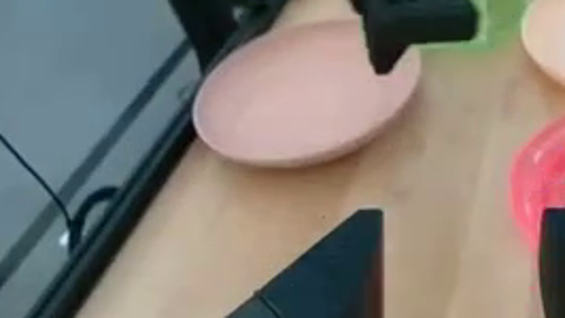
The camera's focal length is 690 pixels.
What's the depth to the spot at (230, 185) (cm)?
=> 54.9 cm
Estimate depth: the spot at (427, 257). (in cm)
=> 43.5 cm
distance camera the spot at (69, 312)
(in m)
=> 0.493 m
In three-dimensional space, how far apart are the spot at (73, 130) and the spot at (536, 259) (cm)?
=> 209.9 cm
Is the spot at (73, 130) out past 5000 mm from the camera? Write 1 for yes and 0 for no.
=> 0
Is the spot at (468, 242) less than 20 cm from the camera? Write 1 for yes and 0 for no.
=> 0
